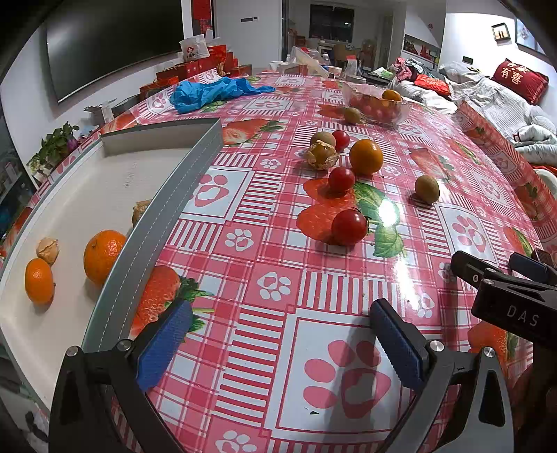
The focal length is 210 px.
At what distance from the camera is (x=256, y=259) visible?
0.13 m

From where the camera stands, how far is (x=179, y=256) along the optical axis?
0.13m

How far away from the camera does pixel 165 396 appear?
0.08 metres

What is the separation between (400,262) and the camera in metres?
0.13

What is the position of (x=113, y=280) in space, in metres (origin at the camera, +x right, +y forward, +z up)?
(-0.086, 0.085, -0.022)

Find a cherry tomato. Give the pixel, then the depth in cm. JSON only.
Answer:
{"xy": [349, 227], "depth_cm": 12.8}

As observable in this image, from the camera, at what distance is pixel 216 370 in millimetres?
92

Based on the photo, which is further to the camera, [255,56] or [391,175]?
[255,56]

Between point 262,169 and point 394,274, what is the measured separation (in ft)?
0.47

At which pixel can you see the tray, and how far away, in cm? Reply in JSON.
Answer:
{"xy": [167, 206], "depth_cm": 13.5}

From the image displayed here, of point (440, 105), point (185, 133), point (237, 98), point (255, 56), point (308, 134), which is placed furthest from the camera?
point (255, 56)

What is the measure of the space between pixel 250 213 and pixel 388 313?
0.376 feet

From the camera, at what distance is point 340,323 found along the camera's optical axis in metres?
0.11

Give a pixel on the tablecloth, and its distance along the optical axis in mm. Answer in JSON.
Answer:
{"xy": [251, 279], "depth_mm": 125}

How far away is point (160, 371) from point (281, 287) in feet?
0.26

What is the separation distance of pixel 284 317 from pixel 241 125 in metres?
0.25

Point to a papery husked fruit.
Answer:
(48, 249)

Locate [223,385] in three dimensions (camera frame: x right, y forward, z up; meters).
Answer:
(-0.029, 0.087, -0.074)

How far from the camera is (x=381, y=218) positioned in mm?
157

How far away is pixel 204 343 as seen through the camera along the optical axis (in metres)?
0.10

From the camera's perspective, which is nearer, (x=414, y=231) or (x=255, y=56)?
(x=414, y=231)
